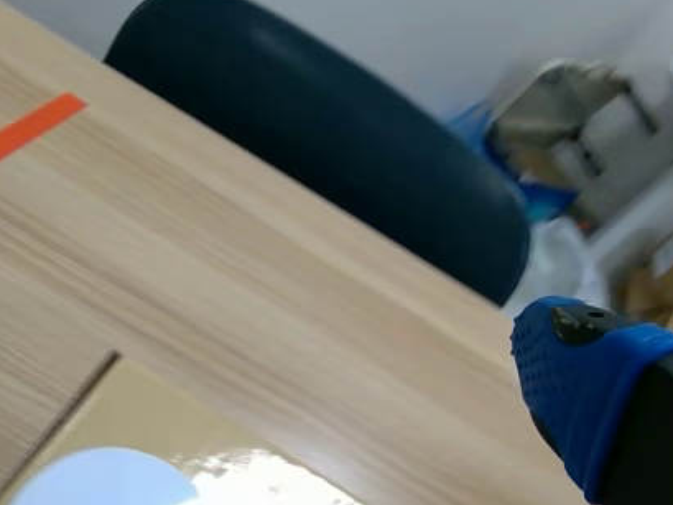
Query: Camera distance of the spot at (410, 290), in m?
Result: 0.542 metres
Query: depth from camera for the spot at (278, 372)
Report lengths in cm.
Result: 41.5 centimetres
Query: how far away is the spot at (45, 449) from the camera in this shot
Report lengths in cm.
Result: 21.3 centimetres
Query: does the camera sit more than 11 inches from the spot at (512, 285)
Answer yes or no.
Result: Yes
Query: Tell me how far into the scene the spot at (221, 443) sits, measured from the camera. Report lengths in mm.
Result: 250 millimetres
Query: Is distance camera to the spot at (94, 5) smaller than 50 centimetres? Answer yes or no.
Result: No
